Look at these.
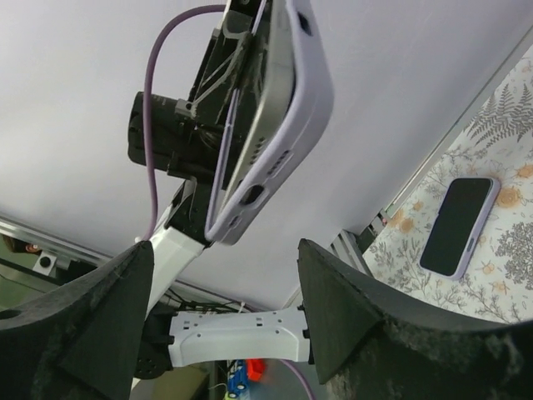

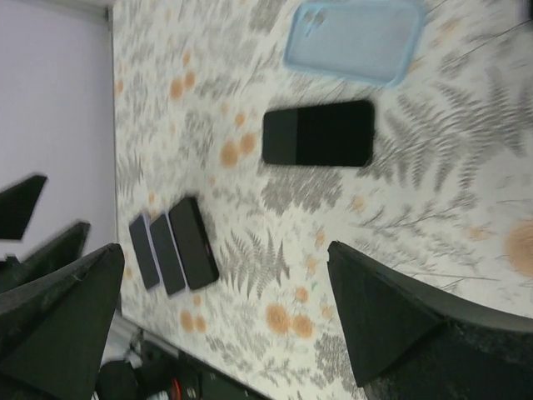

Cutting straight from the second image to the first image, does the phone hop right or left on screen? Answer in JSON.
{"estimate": "right"}

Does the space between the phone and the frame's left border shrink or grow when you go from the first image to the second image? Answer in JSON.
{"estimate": "shrink"}

